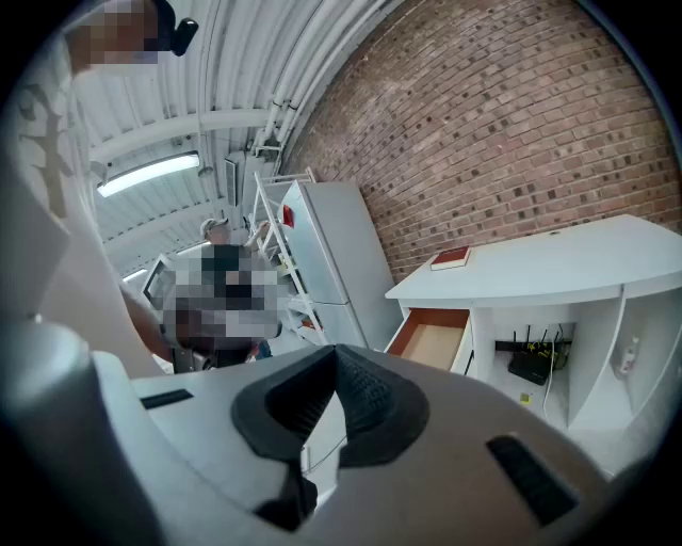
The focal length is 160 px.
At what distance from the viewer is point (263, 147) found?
1.661 m

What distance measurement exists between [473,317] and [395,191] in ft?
3.208

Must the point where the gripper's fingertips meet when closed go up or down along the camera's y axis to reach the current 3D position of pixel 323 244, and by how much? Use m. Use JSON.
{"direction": "up", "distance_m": 0.187}

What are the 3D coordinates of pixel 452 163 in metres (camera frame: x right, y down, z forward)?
(0.675, -0.606, 0.736)

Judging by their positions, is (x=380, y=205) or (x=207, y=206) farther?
(x=207, y=206)

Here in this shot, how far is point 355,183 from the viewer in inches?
49.54

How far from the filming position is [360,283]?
3.662 ft

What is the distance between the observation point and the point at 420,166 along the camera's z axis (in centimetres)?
89.1

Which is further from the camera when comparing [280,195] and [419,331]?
[280,195]

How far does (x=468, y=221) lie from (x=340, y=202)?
85.9 cm

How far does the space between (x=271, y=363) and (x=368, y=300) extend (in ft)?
3.623

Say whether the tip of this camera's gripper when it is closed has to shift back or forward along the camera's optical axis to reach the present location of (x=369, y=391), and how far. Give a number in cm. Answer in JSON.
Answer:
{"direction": "back", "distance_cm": 3.9}

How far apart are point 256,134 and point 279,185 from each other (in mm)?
940

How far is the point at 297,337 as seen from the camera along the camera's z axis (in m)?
2.317

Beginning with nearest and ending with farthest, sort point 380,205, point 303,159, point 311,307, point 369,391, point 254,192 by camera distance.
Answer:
point 369,391 < point 380,205 < point 311,307 < point 303,159 < point 254,192

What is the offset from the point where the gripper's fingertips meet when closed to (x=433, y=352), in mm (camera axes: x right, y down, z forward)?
(411, 313, 470)

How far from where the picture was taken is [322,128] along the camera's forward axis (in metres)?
1.374

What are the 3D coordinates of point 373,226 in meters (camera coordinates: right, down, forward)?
(0.293, -0.329, 1.290)

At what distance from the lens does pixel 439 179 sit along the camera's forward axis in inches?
32.80

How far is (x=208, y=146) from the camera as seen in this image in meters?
1.477

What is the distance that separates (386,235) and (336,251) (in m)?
0.525

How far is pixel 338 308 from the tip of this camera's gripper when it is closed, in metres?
1.008

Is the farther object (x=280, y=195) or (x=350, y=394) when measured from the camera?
(x=280, y=195)

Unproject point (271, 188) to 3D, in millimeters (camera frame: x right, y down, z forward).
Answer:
(-675, -790, 1467)

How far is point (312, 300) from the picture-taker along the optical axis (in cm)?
137.9

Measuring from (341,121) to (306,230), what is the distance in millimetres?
1127

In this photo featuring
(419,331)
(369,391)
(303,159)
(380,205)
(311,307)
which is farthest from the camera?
(303,159)
